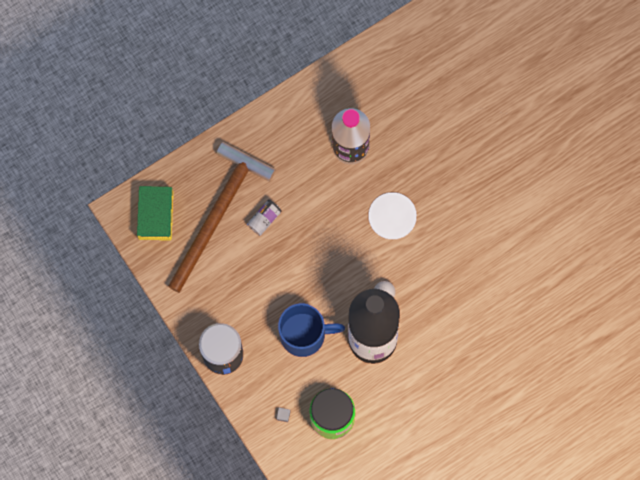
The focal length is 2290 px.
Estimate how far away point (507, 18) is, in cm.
428.0
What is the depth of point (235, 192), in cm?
418.8
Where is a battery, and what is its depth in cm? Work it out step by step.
Position in the image: (264, 217)
Opposite edges: (252, 230), (275, 204)
Size in pixels = sqrt((275 - 252)^2 + (230 - 204)^2) = 35 px
Physical size ≈ 6.4 cm
Depth = focal length * physical size / size in pixels = 2290 * 6.4 / 35 = 418.7 cm
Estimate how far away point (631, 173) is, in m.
4.207
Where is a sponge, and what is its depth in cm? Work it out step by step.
Position in the image: (155, 213)
Opposite edges: (155, 186), (155, 239)
Size in pixels = 239 - 186 = 53 px
Physical size ≈ 9.9 cm
Depth = focal length * physical size / size in pixels = 2290 * 9.9 / 53 = 427.8 cm
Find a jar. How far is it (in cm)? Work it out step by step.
Position in the image: (332, 413)
Opposite edges: (332, 388), (332, 438)
Size in pixels = 438 - 388 = 50 px
Physical size ≈ 9.0 cm
Depth = focal length * physical size / size in pixels = 2290 * 9.0 / 50 = 412.2 cm
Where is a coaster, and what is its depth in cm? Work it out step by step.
Position in the image: (392, 216)
Opposite edges: (369, 216), (415, 216)
Size in pixels = 415 - 369 = 46 px
Physical size ≈ 8.4 cm
Depth = focal length * physical size / size in pixels = 2290 * 8.4 / 46 = 418.2 cm
